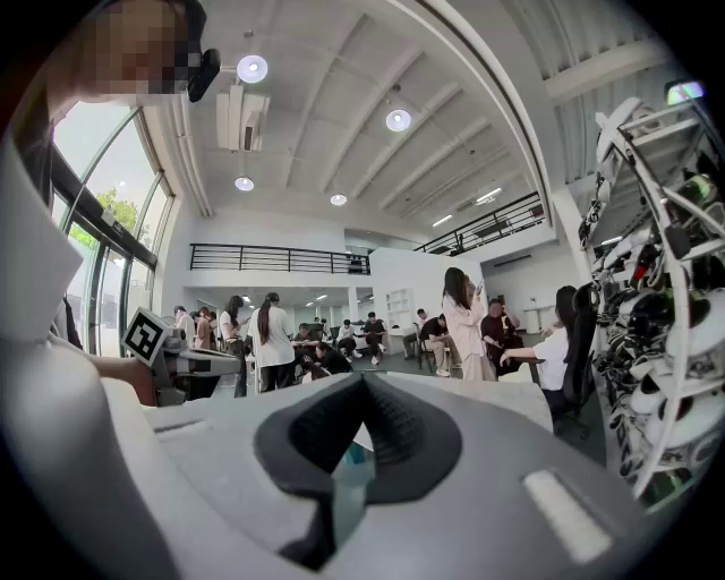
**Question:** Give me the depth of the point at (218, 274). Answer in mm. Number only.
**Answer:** 4210

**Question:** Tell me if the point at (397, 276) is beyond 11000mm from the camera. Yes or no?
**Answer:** no

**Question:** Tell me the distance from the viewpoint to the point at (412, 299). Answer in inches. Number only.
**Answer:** 192.4

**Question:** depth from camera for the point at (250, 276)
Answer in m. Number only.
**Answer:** 4.688

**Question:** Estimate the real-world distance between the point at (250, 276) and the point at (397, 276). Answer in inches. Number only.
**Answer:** 181.0

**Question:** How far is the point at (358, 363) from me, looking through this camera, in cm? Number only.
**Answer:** 432.2

